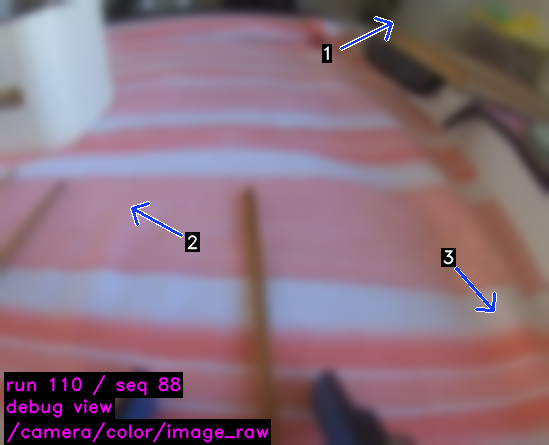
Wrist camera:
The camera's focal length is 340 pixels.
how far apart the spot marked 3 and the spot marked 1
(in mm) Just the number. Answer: 1042
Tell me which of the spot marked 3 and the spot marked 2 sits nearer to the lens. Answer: spot marked 3
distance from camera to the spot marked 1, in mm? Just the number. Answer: 891
